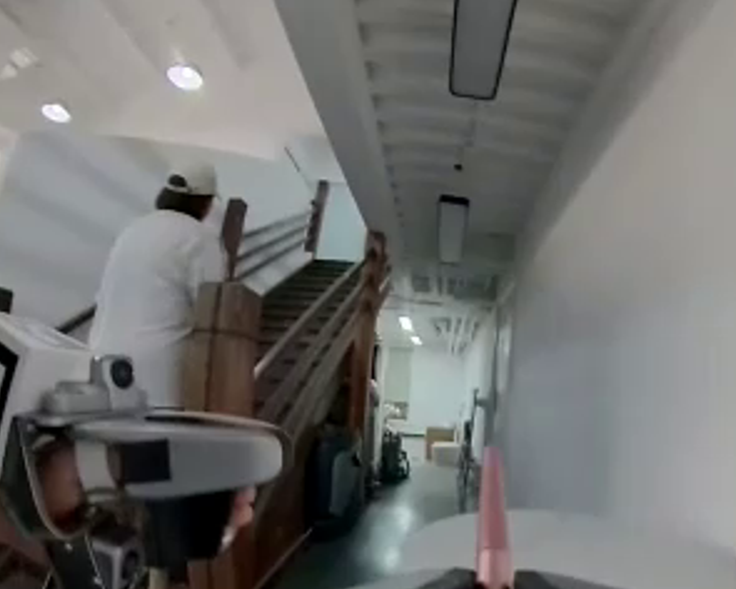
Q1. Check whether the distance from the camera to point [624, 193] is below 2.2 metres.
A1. yes

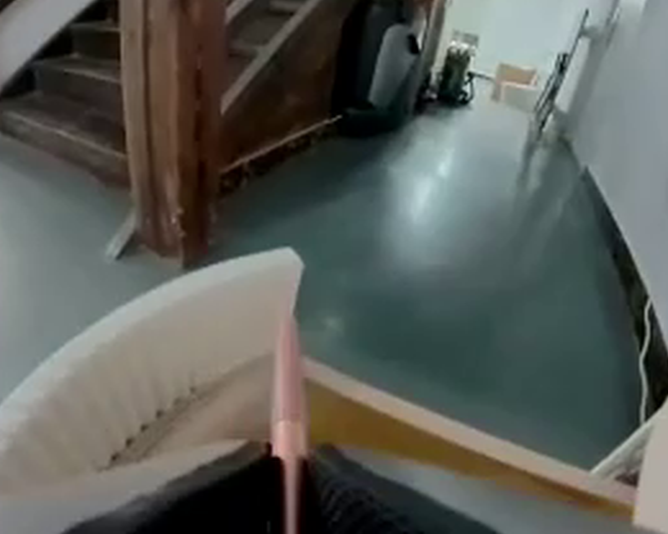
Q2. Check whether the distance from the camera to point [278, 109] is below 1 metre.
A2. no

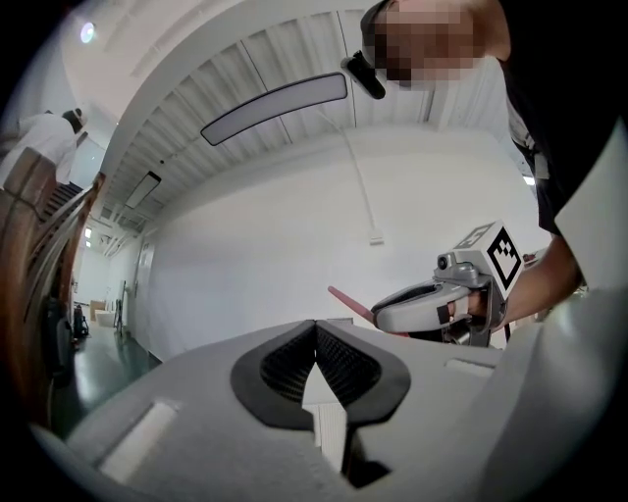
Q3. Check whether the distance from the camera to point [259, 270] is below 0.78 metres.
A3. no

